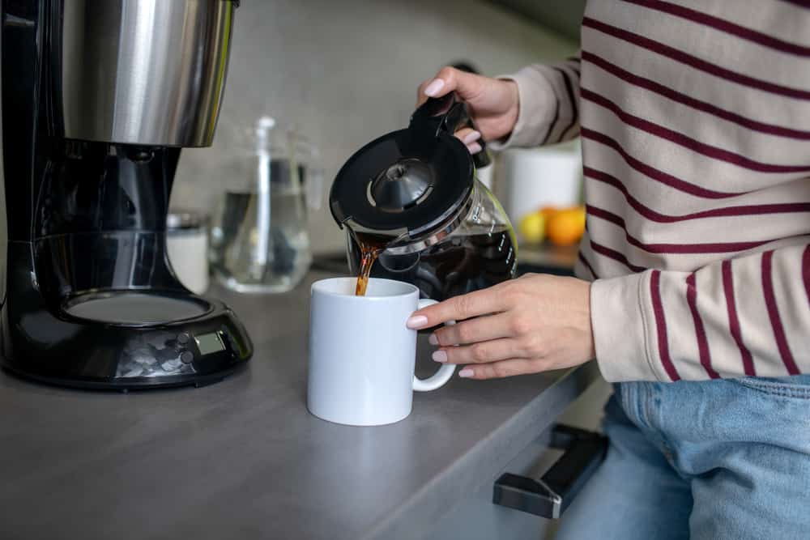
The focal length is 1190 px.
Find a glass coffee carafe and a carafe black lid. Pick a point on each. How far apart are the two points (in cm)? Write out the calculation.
Glass coffee carafe: pixel (425, 207), depth ≈ 82.2 cm
Carafe black lid: pixel (407, 176), depth ≈ 84.5 cm
Difference in the image plane ≈ 2.6 cm
Depth difference = 84.5 − 82.2 = 2.3 cm
Distance = √(difference in the image plane² + depth difference²) = √(2.6² + 2.3²) = 3.5 cm
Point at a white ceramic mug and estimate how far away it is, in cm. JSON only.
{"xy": [365, 352], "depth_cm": 82.7}
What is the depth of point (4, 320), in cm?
91.0
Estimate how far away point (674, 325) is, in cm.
87.3
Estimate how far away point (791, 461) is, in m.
0.900
